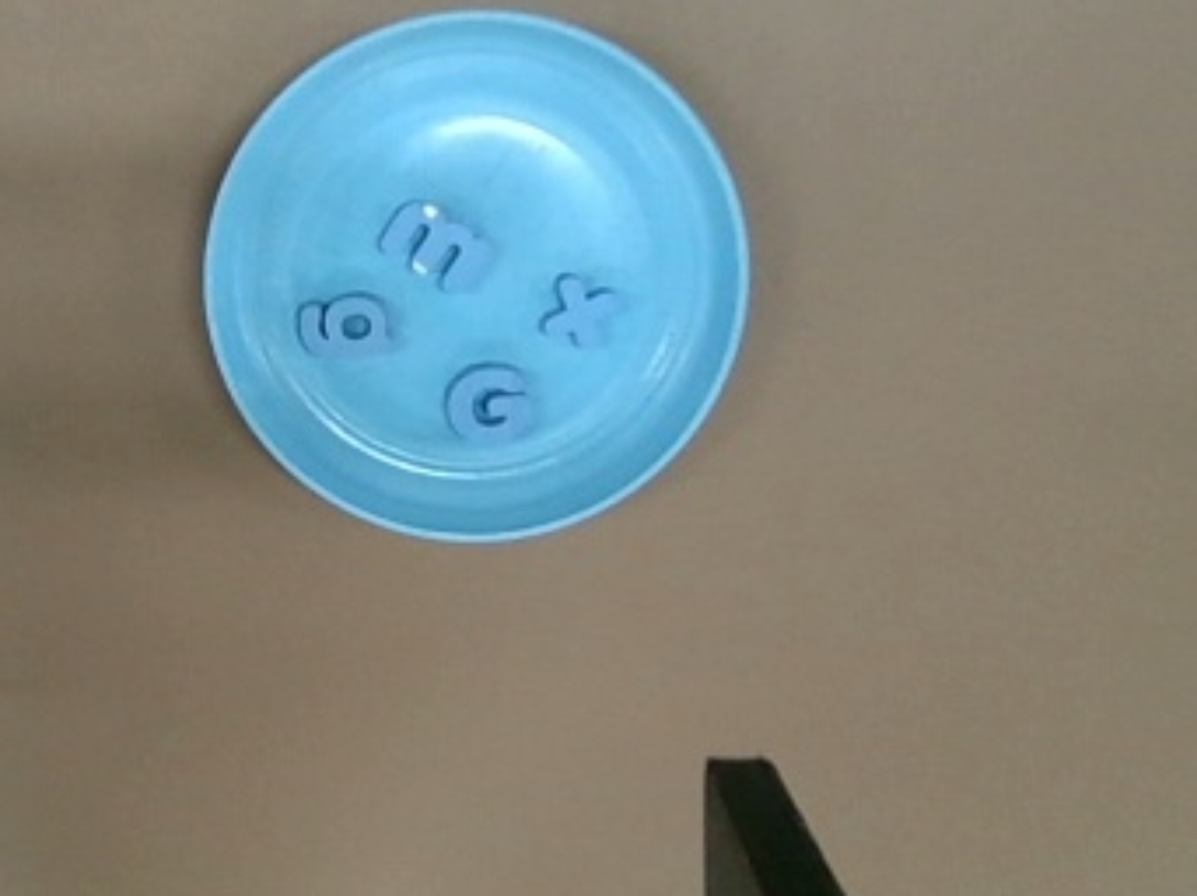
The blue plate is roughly 19.7 centimetres across.
